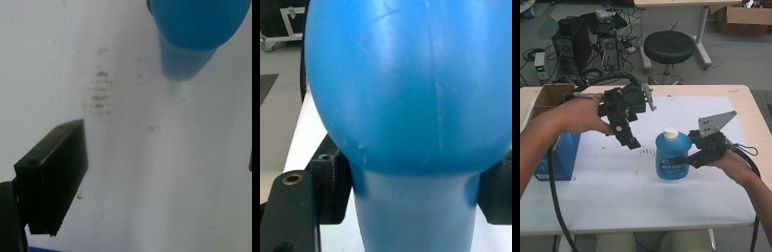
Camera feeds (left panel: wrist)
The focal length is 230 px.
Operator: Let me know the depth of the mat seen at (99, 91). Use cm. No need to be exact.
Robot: It's roughly 33 cm from the lens.
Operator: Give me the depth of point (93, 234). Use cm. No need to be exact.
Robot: It's about 33 cm away.
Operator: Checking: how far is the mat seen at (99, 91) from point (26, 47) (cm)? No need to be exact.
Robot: They're about 13 cm apart.
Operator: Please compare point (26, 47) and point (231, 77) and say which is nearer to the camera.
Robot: Point (231, 77) is nearer the lens.
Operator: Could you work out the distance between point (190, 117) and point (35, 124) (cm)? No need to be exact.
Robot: Looks like 23 cm.
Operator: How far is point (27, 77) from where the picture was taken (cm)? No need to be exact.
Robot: Around 35 cm.
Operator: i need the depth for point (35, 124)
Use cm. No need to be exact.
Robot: I'd say 35 cm.
